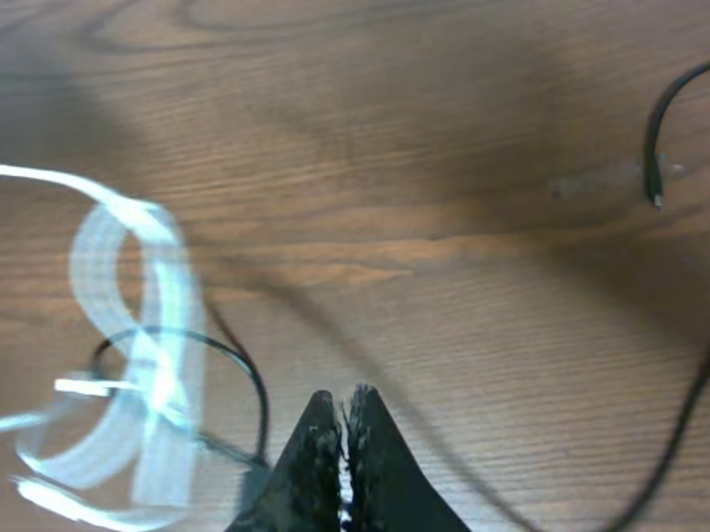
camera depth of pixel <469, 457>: 0.295 m.
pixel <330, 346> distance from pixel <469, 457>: 0.109 m.
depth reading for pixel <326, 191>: 0.342 m.
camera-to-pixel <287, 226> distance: 0.340 m.
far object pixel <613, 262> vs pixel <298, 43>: Pixel <298, 43>.
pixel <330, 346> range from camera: 0.319 m.
